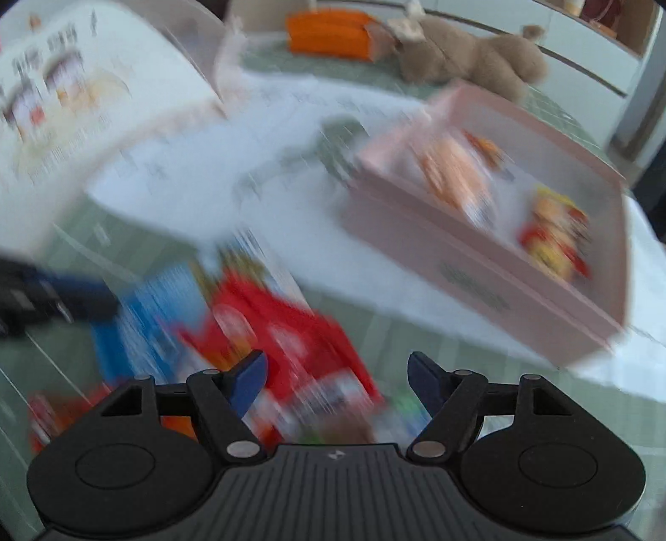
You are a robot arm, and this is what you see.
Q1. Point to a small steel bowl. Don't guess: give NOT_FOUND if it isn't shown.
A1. NOT_FOUND

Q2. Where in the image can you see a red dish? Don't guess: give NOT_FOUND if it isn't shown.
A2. NOT_FOUND

Q3. Locate a red packet with one point. Don't guess: give NOT_FOUND if it isn't shown.
A3. (286, 331)

